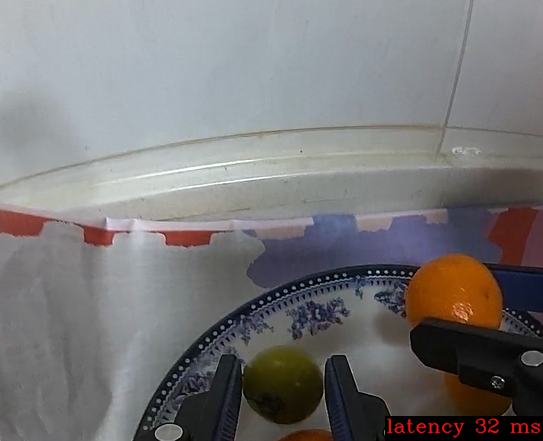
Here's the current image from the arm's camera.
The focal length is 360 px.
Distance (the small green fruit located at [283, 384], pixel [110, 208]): 5.3 inches
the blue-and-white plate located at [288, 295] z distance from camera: 6.6 inches
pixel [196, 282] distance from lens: 6.9 inches
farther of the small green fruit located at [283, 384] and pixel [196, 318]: pixel [196, 318]
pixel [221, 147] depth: 7.4 inches
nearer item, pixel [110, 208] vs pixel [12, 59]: pixel [12, 59]
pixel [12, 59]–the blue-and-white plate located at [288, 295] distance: 7.2 inches
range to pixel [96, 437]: 4.7 inches
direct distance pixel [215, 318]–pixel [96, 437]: 3.1 inches
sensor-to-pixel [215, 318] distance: 6.4 inches
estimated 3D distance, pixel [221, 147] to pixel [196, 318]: 3.5 inches
